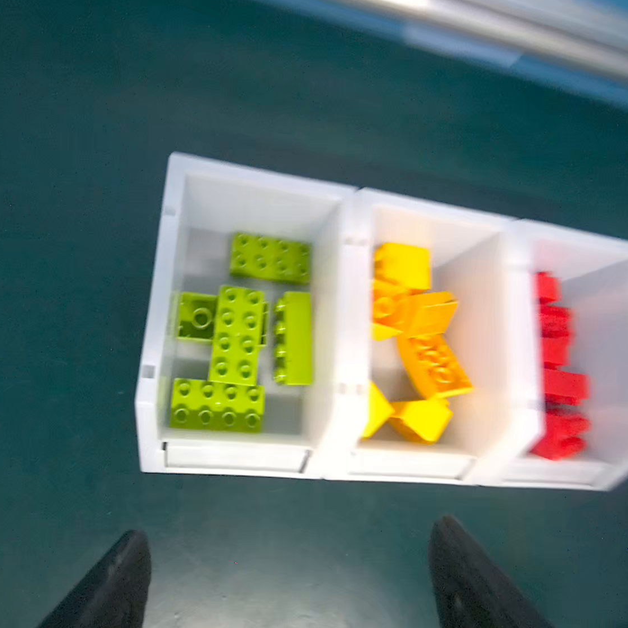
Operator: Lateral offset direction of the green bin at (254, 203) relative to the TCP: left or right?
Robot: left
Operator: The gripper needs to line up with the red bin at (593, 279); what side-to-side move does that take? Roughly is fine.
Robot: 26 centimetres to the right
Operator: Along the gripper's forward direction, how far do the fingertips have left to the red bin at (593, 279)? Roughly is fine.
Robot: 23 centimetres
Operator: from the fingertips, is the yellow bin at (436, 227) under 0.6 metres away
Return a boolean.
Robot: true
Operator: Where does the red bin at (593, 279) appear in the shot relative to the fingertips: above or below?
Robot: above
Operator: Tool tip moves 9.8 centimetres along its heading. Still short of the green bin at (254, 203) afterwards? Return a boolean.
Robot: true
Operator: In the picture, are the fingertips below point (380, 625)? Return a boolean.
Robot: false
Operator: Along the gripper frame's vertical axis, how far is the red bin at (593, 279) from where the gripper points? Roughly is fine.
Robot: 2 centimetres down
